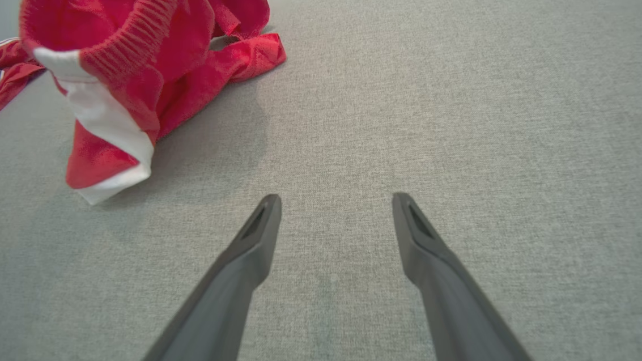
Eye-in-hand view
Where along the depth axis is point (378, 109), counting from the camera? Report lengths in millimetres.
The camera is 200 millimetres from point (378, 109).
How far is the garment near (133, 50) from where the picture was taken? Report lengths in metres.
About 0.128 metres.
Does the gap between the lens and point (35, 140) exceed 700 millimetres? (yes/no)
No.
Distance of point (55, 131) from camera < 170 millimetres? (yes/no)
No.
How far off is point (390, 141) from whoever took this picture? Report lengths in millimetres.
I'd estimate 184 millimetres.
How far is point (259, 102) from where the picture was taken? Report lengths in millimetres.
229 millimetres.
